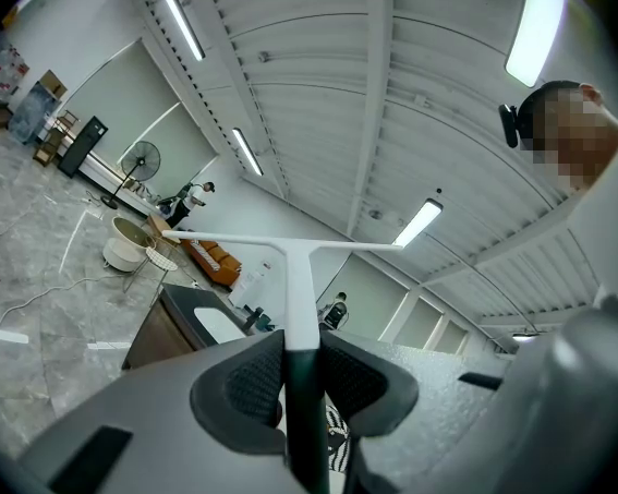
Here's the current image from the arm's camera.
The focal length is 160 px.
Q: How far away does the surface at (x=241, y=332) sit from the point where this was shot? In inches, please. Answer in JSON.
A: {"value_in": 35.1}
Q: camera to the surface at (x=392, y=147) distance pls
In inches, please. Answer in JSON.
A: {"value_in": 57.8}
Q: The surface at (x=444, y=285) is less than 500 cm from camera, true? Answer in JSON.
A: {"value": true}
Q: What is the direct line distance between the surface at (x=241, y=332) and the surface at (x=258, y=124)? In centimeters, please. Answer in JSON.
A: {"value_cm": 286.2}
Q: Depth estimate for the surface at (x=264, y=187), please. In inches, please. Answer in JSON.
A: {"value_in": 168.5}
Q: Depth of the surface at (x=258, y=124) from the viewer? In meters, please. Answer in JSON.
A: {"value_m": 2.232}
